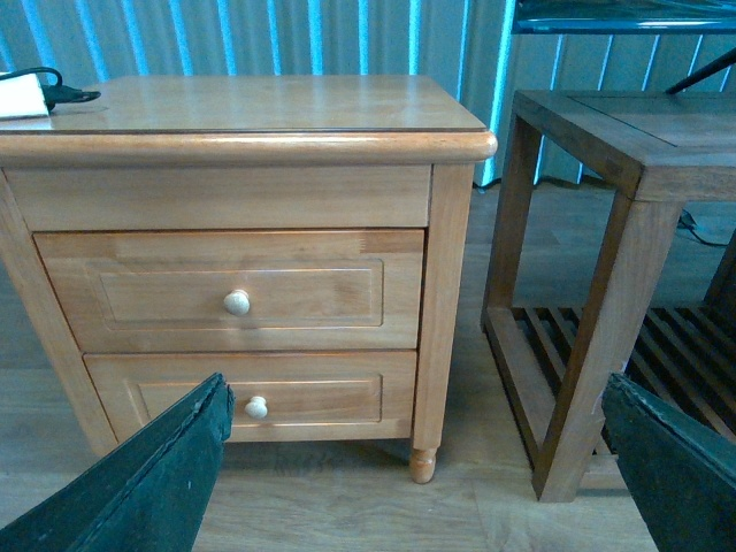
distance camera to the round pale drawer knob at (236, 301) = 0.45 meters
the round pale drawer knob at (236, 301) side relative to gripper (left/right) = left
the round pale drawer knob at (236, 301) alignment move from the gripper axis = 0.14 meters to the left, then 0.17 meters down
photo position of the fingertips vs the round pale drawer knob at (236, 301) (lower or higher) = lower
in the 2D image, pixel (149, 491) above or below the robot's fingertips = below
